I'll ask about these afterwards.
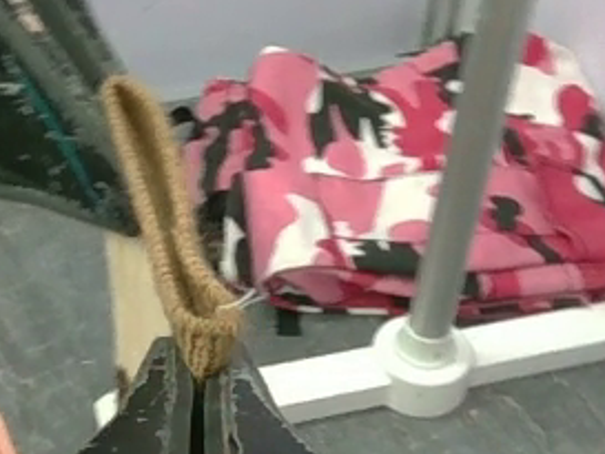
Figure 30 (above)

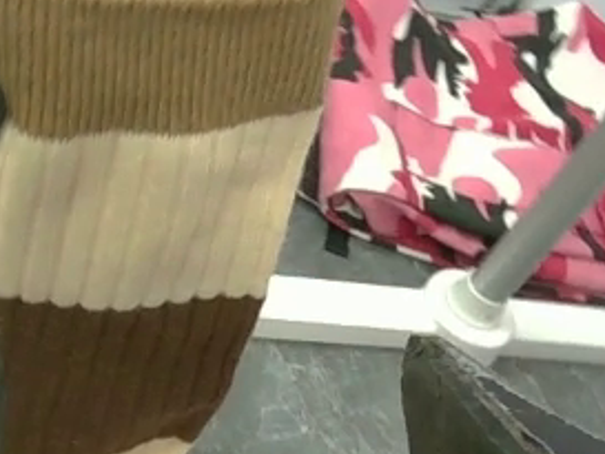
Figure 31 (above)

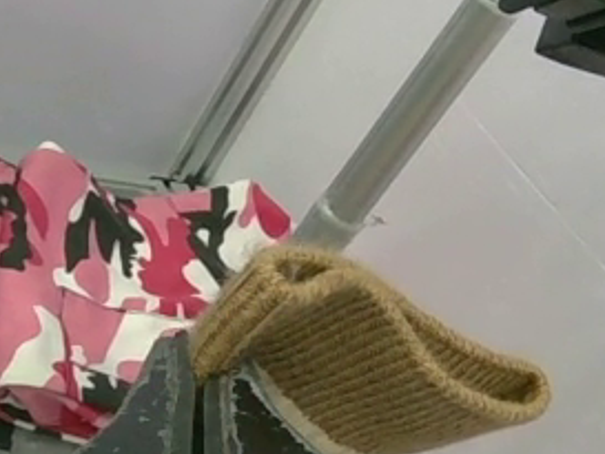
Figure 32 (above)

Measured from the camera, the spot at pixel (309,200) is 85.0 cm away.
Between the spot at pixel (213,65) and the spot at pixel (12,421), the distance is 43.7 cm.
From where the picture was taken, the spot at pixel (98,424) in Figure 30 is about 52.4 cm away.
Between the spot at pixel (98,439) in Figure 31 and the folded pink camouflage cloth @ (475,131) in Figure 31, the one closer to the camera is the spot at pixel (98,439) in Figure 31.
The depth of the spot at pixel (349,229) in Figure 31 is 59.0 cm.
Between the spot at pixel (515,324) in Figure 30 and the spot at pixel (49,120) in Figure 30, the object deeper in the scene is the spot at pixel (515,324) in Figure 30.
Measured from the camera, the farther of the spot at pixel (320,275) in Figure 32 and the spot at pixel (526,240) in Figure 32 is the spot at pixel (526,240) in Figure 32.
